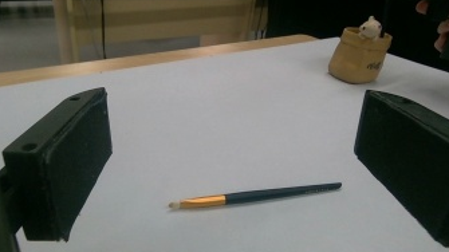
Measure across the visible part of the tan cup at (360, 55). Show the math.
Actual size ≈ 7.5 cm
Edges: (336, 47), (382, 63)
Size in the image = √((382 − 336)² + (63 − 47)²) = 49 px
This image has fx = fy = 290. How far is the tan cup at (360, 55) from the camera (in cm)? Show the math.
Depth = focal length × actual size ÷ size in the image = 290 × 7.5 ÷ 49 = 44.4 cm
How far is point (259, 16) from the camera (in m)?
2.04
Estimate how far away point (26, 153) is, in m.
0.06
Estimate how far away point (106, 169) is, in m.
0.26
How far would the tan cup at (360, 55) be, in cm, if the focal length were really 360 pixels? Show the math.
Depth = focal length × actual size ÷ size in the image = 360 × 7.5 ÷ 49 = 55.1 cm
